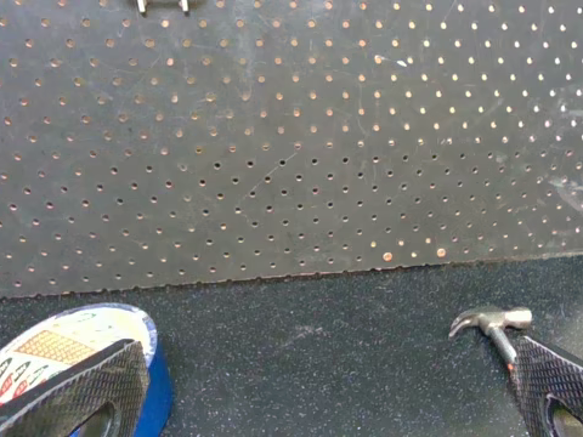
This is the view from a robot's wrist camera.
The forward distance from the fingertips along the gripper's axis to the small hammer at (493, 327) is 15.0cm.
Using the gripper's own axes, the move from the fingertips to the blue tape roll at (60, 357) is 16.2cm left, 10.8cm down and 9.1cm forward.
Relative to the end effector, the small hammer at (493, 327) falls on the right.
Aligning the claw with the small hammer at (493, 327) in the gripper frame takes 11.8cm right and 13.4cm down.
